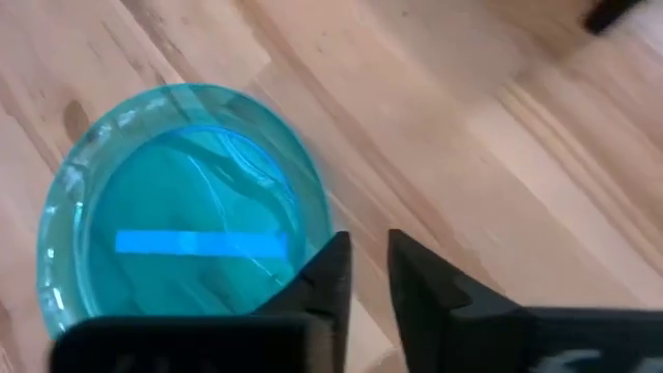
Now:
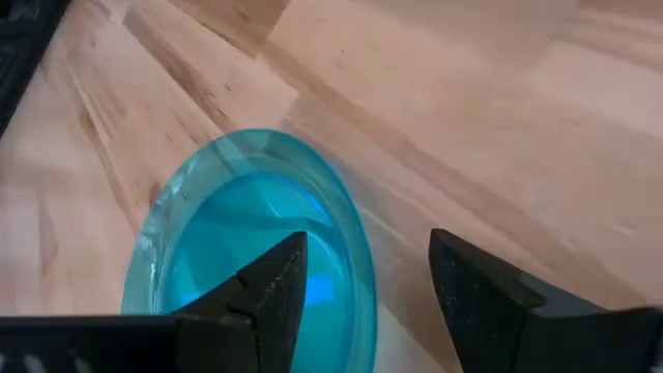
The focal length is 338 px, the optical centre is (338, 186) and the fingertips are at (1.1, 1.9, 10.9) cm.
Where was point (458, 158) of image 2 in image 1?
[404, 163]
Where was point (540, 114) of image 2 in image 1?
[468, 150]
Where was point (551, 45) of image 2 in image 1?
[488, 100]
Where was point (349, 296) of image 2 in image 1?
[300, 255]
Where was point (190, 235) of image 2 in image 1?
[129, 168]
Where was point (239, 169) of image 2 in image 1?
[196, 118]
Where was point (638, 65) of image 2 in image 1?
[532, 138]
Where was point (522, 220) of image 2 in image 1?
[438, 219]
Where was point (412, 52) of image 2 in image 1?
[387, 62]
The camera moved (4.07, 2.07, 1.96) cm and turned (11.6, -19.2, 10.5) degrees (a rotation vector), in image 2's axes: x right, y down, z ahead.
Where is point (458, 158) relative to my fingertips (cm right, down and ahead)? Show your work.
In image 1: (404, 163)
Lens distortion: small
With the camera's turn undone = (404, 163) rotated by (-11.6, 19.2, -10.5) degrees = (536, 209)
Shift in x = 536 - 458 = 78 px
Pixels from centre = 536 - 338 = 198 px
Depth = (focal length · move right - pixels from centre · move ahead) / shift = (338 · 4.07 - 198 · 1.96) / 78 = (1375.66 - 388.08) / 78 = 987.58 / 78 = 12.7 cm
Right of the camera = (x - centre x) · depth / focal length = (458 - 338) · 12.7 / 338 = 4.5 cm
Down from the camera = (y - centre y) · depth / focal length = (158 - 186) · 12.7 / 338 = -1.1 cm
Offset = (right, down, depth) - fingertips = (4.5, -1.1, 12.7) - (1.1, 1.9, 10.9) = (3.4, -3.0, 1.8) cm
Between the fingers? no
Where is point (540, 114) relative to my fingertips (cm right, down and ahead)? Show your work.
In image 1: (468, 150)
Lens distortion: small
With the camera's turn undone = (468, 150) rotated by (-11.6, 19.2, -10.5) degrees = (617, 179)
Shift in x = 617 - 540 = 77 px
Pixels from centre = 617 - 338 = 279 px
Depth = (focal length · move right - pixels from centre · move ahead) / shift = (338 · 4.07 - 279 · 1.96) / 77 = (1375.66 - 546.84) / 77 = 828.82 / 77 = 10.8 cm
Right of the camera = (x - centre x) · depth / focal length = (540 - 338) · 10.8 / 338 = 6.5 cm
Down from the camera = (y - centre y) · depth / focal length = (114 - 186) · 10.8 / 338 = -2.3 cm
Offset = (right, down, depth) - fingertips = (6.5, -2.3, 10.8) - (1.1, 1.9, 10.9) = (5.4, -4.2, -0.1) cm
Between the fingers? no
